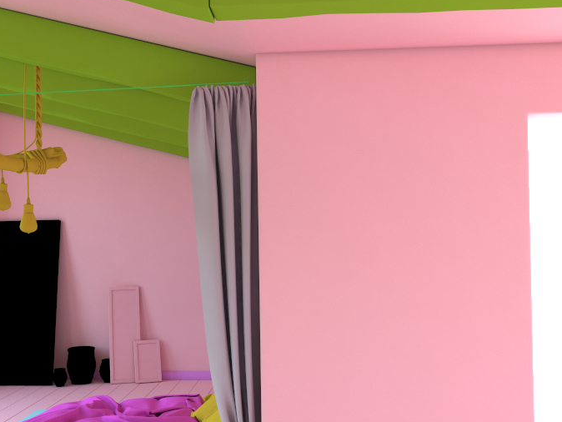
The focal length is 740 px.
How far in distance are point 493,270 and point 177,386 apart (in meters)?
6.43

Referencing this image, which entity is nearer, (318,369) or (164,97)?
(318,369)

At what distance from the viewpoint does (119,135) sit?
32.7ft

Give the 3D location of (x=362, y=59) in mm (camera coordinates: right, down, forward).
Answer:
(430, -803, 3963)

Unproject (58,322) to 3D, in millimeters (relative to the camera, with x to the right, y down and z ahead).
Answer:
(-3068, 1537, 10064)

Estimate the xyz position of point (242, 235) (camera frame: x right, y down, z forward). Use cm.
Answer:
(-21, 13, 402)

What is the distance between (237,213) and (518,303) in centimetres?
157

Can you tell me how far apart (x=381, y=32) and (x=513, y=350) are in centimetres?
177

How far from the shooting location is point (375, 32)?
11.9 feet

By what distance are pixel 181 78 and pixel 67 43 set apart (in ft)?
2.35

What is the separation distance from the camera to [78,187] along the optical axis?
33.2 feet

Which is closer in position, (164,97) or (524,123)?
(524,123)

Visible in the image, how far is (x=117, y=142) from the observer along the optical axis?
10109 mm

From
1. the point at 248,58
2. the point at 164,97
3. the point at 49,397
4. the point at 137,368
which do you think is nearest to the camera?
the point at 248,58

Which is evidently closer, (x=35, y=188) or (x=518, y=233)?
(x=518, y=233)

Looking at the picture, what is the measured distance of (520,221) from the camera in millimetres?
3904

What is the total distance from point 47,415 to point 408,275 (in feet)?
12.9

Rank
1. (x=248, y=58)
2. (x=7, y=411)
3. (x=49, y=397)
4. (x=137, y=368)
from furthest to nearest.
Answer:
(x=137, y=368) → (x=49, y=397) → (x=7, y=411) → (x=248, y=58)

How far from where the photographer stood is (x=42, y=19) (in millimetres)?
4378

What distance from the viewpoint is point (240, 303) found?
4.15 meters

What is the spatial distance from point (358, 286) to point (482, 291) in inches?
25.3

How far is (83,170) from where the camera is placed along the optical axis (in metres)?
10.1

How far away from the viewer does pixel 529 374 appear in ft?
12.7
